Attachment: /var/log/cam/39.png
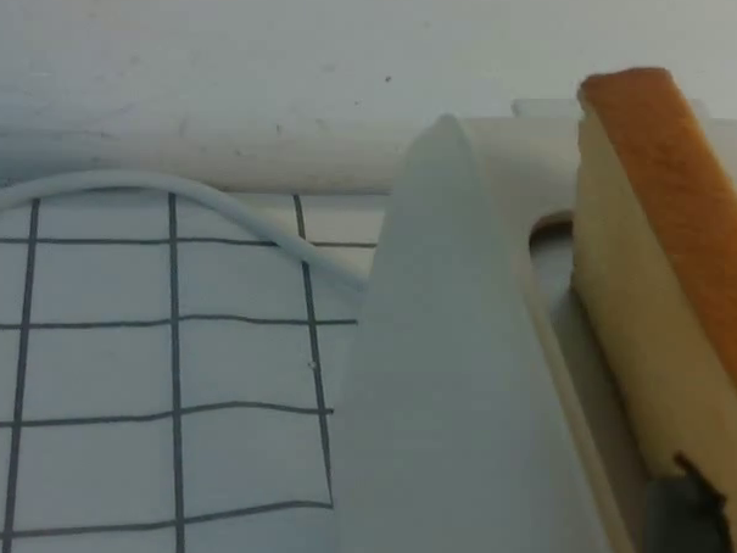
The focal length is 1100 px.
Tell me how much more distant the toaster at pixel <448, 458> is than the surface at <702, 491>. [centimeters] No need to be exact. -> 12
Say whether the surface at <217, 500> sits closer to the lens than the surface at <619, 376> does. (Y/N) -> N.
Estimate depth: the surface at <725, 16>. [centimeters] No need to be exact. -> 42
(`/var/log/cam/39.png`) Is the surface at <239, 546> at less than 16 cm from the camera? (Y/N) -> N.
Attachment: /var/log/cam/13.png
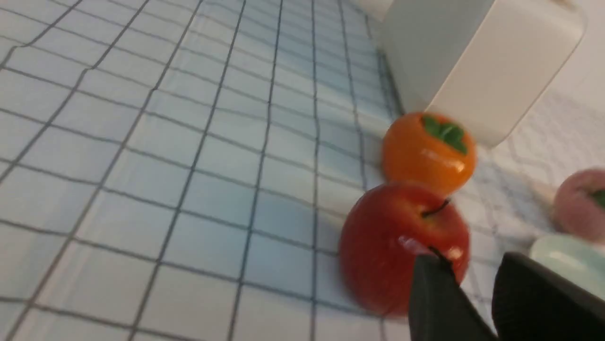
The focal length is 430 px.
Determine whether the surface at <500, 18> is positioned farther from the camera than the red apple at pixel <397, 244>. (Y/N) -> Y.
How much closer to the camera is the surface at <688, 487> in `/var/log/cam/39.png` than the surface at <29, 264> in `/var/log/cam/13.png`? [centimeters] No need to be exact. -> 10
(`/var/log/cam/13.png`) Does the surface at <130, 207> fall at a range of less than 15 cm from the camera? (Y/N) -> N.
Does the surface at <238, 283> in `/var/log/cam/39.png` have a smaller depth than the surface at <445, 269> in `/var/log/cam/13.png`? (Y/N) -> N.
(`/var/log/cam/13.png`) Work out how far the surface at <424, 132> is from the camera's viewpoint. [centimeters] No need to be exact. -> 36
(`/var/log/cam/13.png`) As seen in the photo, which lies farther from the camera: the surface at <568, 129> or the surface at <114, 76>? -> surface at <568, 129>
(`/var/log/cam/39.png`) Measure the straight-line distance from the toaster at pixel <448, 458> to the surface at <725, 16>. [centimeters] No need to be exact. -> 28
